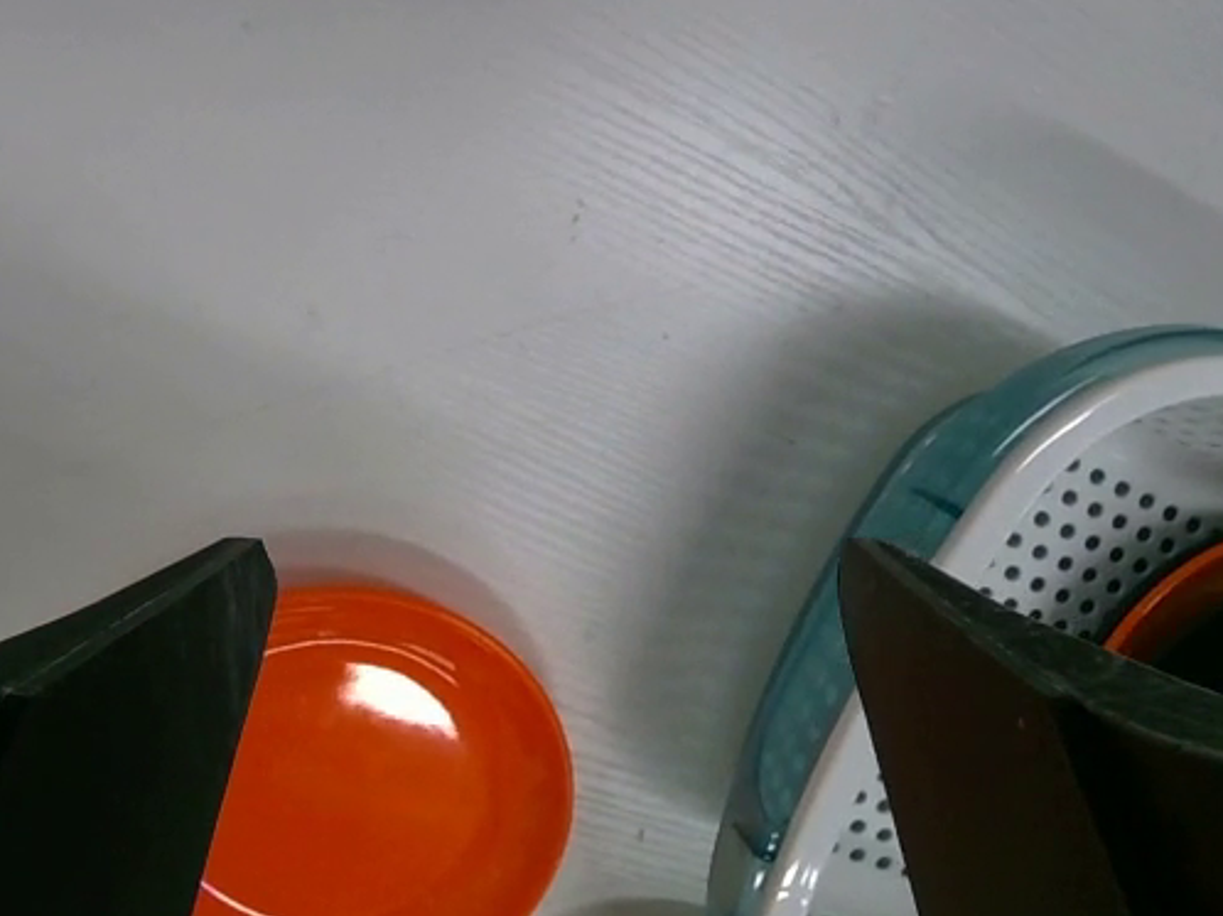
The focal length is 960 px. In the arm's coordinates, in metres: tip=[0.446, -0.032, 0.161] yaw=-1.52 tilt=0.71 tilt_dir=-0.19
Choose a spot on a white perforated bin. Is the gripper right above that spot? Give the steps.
White perforated bin: pixel (1162, 458)
Going straight down, the gripper lands at: (471, 413)
Gap right in the picture ≈ 0.234 m
Gap up in the picture ≈ -0.024 m
Picture right, in the arm's axes = (cos(yaw), sin(yaw)) = (cos(-1.52), sin(-1.52)) = (0.051, -0.999)
Picture up, in the arm's axes = (-sin(yaw), cos(yaw)) = (0.999, 0.051)
Move = gap right * picture right + gap up * picture up = 0.234 * (0.051, -0.999) + (-0.024) * (0.999, 0.051) = (-0.012, -0.235) m
New position = tip + move = (0.446, -0.032) + (-0.012, -0.235) = (0.434, -0.267) m
Distance to move = sqrt((-0.012)^2 + (-0.235)^2) = 0.235 m
Lined up (within 0.02 m)? 0.235 >= 0.02, so no
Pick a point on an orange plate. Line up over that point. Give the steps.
Orange plate: pixel (394, 826)
Going straight down, the gripper lands at: (471, 413)
Gap right in the picture ≈ -0.030 m
Gap up in the picture ≈ -0.136 m
Picture right, in the arm's axes = (cos(yaw), sin(yaw)) = (cos(-1.52), sin(-1.52)) = (0.051, -0.999)
Picture up, in the arm's axes = (-sin(yaw), cos(yaw)) = (0.999, 0.051)
Move = gap right * picture right + gap up * picture up = -0.030 * (0.051, -0.999) + (-0.136) * (0.999, 0.051) = (-0.137, 0.023) m
New position = tip + move = (0.446, -0.032) + (-0.137, 0.023) = (0.309, -0.009) m
Distance to move = sqrt((-0.137)^2 + 0.023^2) = 0.139 m
Lined up before the move (within 0.02 m)? 0.139 >= 0.02, so no
